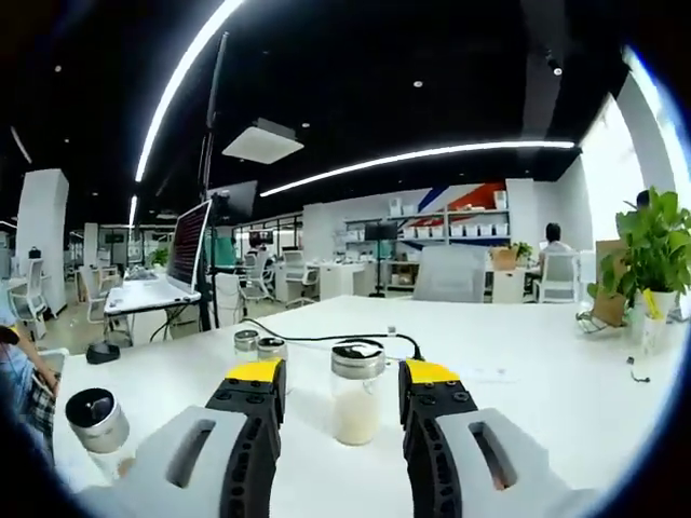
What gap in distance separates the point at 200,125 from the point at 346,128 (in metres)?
3.279

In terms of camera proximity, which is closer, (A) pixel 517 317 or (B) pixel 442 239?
(A) pixel 517 317

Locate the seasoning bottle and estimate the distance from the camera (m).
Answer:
(357, 393), 0.194 m

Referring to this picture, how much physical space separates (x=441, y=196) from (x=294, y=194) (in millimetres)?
3509

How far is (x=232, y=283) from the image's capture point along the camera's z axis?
6.308 ft

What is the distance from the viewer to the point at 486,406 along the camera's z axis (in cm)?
22.1

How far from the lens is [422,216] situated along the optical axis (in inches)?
192.32

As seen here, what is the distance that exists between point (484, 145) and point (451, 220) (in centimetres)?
205.7

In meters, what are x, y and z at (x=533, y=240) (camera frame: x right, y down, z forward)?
(3.824, -0.359, 3.372)

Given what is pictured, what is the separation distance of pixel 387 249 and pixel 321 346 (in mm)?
4491

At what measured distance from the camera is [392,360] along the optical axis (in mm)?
417

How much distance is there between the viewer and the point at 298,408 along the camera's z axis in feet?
0.872

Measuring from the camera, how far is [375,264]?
14.407ft

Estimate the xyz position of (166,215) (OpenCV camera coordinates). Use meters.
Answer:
(-4.185, -1.012, 4.128)

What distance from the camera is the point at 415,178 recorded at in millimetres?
5075

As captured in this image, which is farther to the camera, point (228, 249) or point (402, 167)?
point (402, 167)

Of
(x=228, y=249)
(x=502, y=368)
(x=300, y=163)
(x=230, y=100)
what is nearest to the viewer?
(x=502, y=368)

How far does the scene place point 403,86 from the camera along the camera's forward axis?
213.1cm
